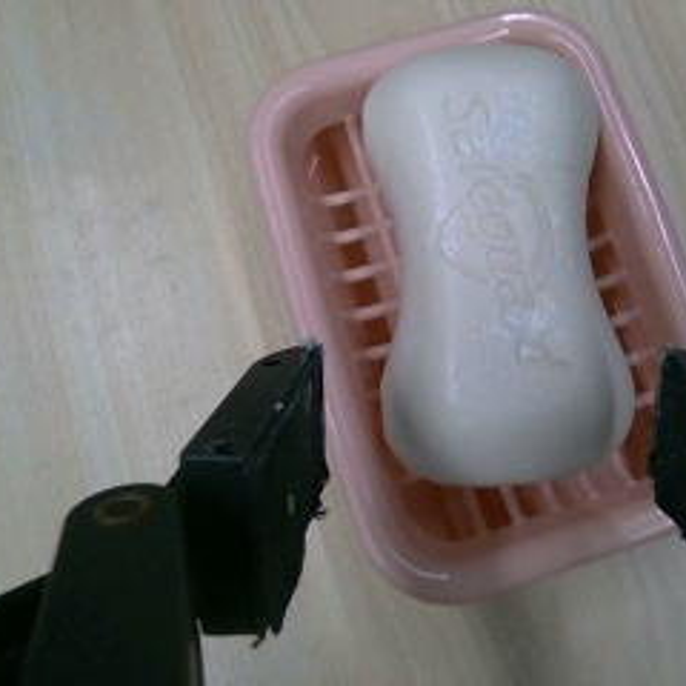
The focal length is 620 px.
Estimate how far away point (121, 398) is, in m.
0.159
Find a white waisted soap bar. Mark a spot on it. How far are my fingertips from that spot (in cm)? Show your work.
Where the fingertips would meet: pixel (476, 378), depth: about 11.2 cm
White waisted soap bar: pixel (507, 378), depth: about 11.7 cm
Forward = object depth - fingertip depth = 11.7 - 11.2 = 0.5 cm
Right of the fingertips: about 0.6 cm
Down from the fingertips: about 0.0 cm
Distance = sqrt(forward^2 + right^2 + down^2) = sqrt(0.5^2 + 0.6^2 + 0.0^2) = 0.8 cm
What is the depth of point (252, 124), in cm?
13.7
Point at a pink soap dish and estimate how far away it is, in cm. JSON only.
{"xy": [461, 541], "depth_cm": 13.2}
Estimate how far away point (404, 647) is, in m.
0.153
